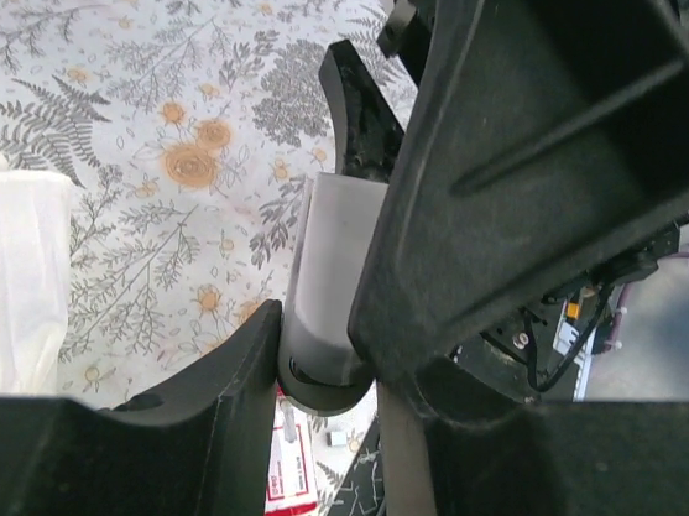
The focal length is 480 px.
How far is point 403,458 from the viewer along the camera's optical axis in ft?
0.251

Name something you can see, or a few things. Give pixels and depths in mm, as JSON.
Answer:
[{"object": "stapler", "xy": [327, 300], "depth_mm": 111}]

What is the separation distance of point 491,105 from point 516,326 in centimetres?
38.2

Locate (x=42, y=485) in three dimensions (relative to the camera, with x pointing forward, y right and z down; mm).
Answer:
(32, -21, 15)

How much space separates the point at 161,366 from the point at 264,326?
0.233 m

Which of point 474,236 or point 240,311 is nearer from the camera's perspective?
point 474,236

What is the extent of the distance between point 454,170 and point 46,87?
0.405 meters

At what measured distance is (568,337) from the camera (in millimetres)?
470

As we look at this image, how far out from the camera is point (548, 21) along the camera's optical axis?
96 mm

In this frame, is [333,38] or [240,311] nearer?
[240,311]

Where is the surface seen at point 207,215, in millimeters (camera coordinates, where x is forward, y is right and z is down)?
(381, -109, -34)

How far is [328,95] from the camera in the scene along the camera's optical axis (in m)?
0.189

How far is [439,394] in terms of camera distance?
0.260 ft

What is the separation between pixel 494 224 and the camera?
0.088 m

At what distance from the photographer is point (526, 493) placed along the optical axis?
37 mm

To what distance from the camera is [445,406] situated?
7.2cm

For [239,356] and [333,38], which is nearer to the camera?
[239,356]

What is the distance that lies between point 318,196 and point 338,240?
0.053ft
